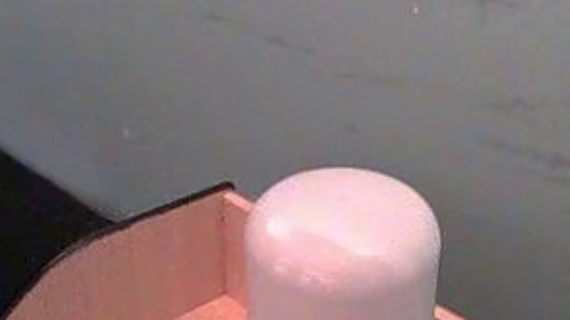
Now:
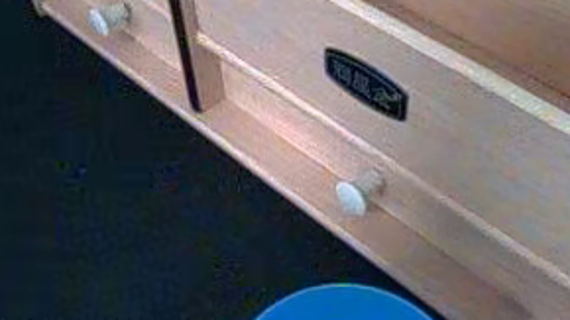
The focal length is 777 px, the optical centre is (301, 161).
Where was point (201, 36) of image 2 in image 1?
out of view
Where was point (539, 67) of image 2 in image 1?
out of view
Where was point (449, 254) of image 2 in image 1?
out of view
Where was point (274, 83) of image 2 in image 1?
out of view
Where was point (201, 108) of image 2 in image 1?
out of view
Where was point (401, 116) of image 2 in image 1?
out of view
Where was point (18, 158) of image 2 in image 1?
out of view
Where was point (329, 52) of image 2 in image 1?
out of view
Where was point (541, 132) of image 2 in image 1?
out of view
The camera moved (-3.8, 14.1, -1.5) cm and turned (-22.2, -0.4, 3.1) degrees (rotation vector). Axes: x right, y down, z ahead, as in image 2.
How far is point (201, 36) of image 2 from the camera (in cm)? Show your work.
Match in image 1: out of view, so can't triangulate
Depth ≈ 27.1 cm
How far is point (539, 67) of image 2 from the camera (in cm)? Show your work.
Match in image 1: out of view, so can't triangulate
Depth ≈ 24.4 cm
